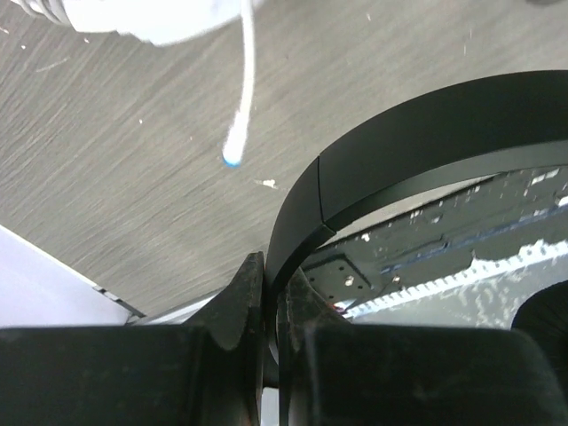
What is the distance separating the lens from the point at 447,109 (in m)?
0.086

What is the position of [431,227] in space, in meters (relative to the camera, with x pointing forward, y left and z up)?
(0.382, -0.146, -0.014)

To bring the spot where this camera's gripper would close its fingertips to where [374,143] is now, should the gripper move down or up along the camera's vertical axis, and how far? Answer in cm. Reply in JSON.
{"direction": "up", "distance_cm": 3.5}

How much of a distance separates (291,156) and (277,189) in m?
0.041

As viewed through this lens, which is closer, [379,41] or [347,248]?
[379,41]

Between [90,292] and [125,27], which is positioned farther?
[90,292]

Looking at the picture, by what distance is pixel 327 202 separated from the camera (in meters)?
0.090

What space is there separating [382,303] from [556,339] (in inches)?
12.69

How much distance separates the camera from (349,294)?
0.467 meters

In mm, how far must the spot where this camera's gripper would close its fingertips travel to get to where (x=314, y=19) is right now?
191

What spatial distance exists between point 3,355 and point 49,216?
1.566 ft

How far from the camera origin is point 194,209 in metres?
0.403

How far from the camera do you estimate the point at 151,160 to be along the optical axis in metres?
0.363

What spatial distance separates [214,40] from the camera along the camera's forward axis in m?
0.279

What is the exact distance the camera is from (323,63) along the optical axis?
0.927 ft

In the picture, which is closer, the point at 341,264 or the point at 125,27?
the point at 125,27

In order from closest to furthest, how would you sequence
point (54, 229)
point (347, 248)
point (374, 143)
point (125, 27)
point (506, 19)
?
1. point (374, 143)
2. point (125, 27)
3. point (506, 19)
4. point (347, 248)
5. point (54, 229)

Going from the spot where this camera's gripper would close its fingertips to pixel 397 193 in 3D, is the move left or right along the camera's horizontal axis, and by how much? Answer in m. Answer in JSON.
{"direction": "right", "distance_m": 0.029}

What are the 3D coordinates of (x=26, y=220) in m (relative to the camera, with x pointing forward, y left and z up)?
(0.446, 0.307, -0.009)

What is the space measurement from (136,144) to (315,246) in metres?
0.305

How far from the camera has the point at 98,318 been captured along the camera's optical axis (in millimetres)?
598

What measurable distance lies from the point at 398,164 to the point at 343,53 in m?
0.221

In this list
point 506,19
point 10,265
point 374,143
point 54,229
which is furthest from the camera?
point 10,265

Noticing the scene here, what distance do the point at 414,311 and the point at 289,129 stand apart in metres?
0.296

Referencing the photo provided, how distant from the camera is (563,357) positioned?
158mm

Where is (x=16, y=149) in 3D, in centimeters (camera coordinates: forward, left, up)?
(37.2, 26.5, 6.3)

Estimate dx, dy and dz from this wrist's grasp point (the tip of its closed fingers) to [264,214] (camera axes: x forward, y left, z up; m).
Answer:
(0.248, 0.014, 0.017)
